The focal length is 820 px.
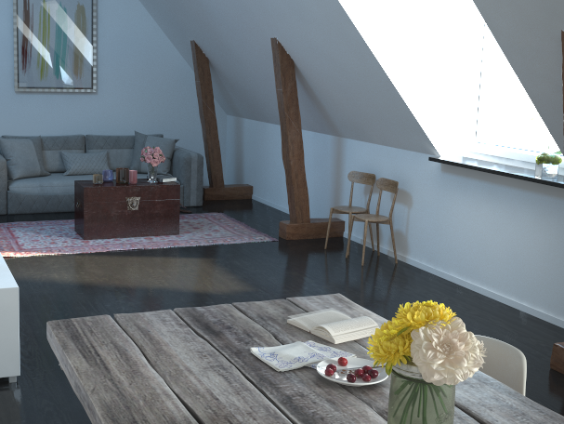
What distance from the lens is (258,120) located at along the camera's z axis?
973cm

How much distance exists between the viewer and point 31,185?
8540mm

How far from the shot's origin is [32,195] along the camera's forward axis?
849 centimetres

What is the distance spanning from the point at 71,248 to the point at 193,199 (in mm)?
2410

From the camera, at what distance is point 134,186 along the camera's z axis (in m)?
7.54

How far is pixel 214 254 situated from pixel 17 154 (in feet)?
9.49

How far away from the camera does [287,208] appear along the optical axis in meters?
9.16

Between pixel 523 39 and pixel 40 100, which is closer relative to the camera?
pixel 523 39

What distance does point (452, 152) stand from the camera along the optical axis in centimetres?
666

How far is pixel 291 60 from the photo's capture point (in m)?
7.49

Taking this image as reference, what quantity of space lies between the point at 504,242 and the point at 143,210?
3303 millimetres

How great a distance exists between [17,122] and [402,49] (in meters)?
5.17

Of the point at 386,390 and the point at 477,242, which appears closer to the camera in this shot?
the point at 386,390

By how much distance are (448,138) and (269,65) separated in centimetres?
221

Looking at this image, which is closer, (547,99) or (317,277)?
(547,99)

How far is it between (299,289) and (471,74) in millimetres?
2166

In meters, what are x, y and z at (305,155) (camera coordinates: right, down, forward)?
(0.24, -0.59, 8.72)

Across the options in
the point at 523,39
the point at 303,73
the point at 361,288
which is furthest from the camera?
the point at 303,73

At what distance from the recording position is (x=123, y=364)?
7.82 feet

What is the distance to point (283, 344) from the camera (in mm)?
2640

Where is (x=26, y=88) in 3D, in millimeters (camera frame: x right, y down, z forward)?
(-2993, -1443, 9465)

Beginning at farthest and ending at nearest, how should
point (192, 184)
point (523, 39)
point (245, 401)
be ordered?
1. point (192, 184)
2. point (523, 39)
3. point (245, 401)

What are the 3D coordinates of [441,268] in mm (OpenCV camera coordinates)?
(1269, 447, 6675)
